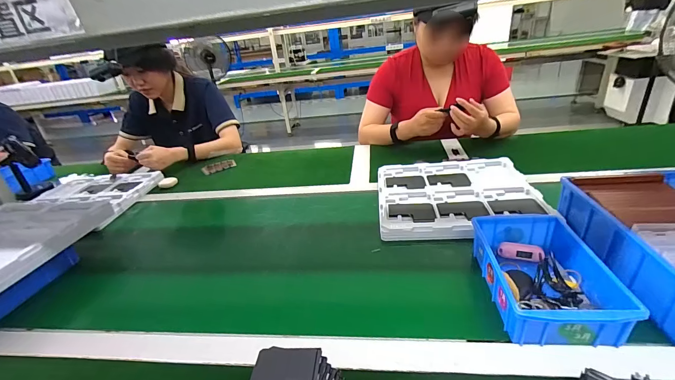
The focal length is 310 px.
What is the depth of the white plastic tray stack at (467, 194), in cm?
68.5
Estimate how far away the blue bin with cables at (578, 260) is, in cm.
43.2
